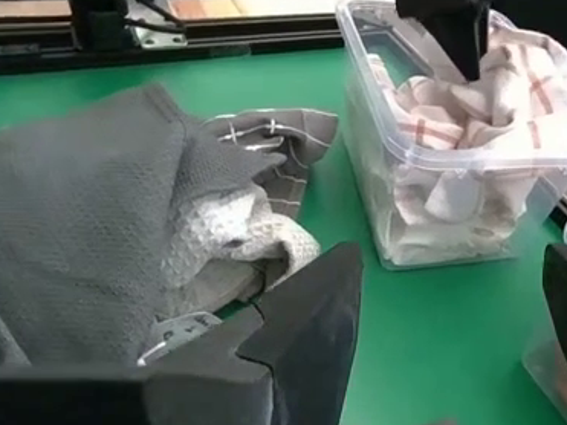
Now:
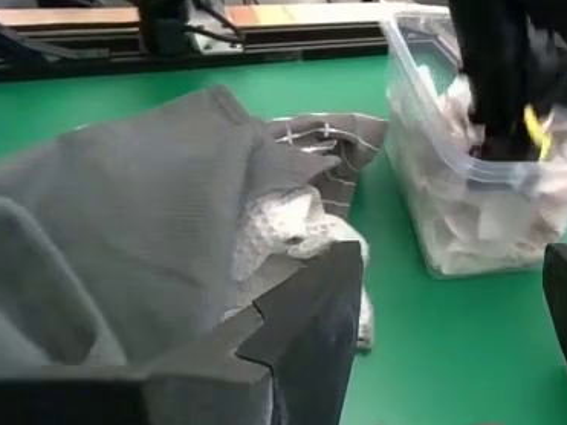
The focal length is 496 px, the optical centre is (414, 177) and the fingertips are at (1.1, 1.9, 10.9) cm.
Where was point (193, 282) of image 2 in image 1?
[115, 293]
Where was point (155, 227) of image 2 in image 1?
[73, 235]
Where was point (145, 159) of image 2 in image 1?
[67, 164]
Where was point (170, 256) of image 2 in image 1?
[90, 266]
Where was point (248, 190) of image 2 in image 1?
[181, 192]
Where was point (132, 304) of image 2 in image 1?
[46, 321]
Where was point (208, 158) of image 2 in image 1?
[135, 160]
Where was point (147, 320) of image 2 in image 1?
[63, 337]
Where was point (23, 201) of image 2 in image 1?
out of view
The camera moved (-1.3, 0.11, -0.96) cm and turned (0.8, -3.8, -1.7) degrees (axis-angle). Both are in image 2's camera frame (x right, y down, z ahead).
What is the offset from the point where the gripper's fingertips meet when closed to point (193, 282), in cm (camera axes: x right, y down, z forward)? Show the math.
Same point in image 1: (115, 293)
Lens distortion: small
Corrected for the turn = (115, 293) rotated by (-0.8, 3.8, 1.7) degrees = (154, 288)
Parallax in x = 154 - 193 = -39 px
Pixels from centre = 154 - 414 = -260 px
Depth = (focal length · move right - pixels from centre · move ahead) / parallax = (496 · (-1.3) - (-260) · (-0.96)) / (-39) = (-644.8 - 249.6) / (-39) = -894.4 / (-39) = 22.9 cm
Right of the camera = (x - centre x) · depth / focal length = (193 - 414) · 22.9 / 496 = -10.2 cm
Down from the camera = (y - centre y) · depth / focal length = (282 - 177) · 22.9 / 496 = 4.8 cm
From the fingertips = (right, down, depth) - fingertips = (-10.2, 4.8, 22.9) - (1.1, 1.9, 10.9) = (-11.3, 2.9, 12.0) cm
Would the fingertips close on that exact spot? no
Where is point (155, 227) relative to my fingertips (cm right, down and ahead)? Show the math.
Same point in image 1: (73, 235)
Lens distortion: small
Corrected for the turn = (73, 235) rotated by (-0.8, 3.8, 1.7) degrees = (117, 230)
Parallax in x = 117 - 155 = -38 px
Pixels from centre = 117 - 414 = -297 px
Depth = (focal length · move right - pixels from centre · move ahead) / parallax = (496 · (-1.3) - (-297) · (-0.96)) / (-38) = (-644.8 - 285.12) / (-38) = -929.92 / (-38) = 24.5 cm
Right of the camera = (x - centre x) · depth / focal length = (155 - 414) · 24.5 / 496 = -12.8 cm
Down from the camera = (y - centre y) · depth / focal length = (227 - 177) · 24.5 / 496 = 2.5 cm
From the fingertips = (right, down, depth) - fingertips = (-12.8, 2.5, 24.5) - (1.1, 1.9, 10.9) = (-13.9, 0.6, 13.6) cm
Would the fingertips close on that exact spot? no
